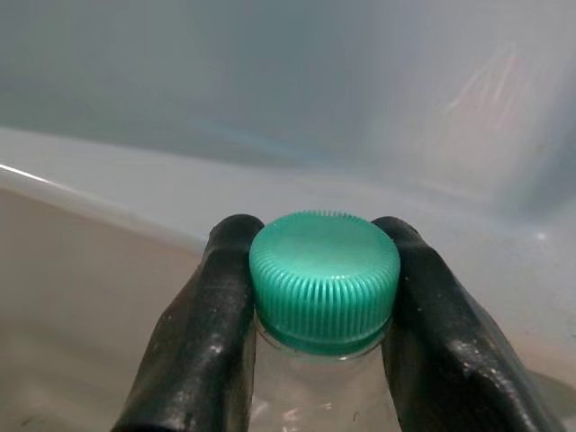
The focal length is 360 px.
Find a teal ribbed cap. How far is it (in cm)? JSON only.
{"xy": [325, 267], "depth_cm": 6.8}
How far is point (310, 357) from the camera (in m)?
0.07
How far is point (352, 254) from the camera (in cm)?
7.1
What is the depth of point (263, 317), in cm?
7.0
